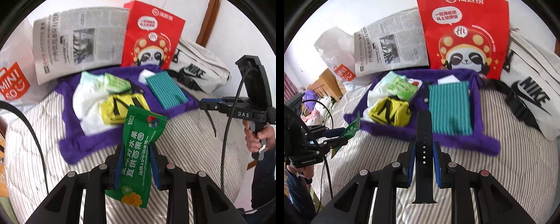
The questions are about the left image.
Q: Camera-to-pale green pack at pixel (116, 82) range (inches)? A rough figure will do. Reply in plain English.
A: It's roughly 9 in from the lens.
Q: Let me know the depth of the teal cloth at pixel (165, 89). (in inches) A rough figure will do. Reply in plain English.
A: I'd say 11 in.
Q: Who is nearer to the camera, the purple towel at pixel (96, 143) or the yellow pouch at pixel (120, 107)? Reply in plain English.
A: That's the purple towel.
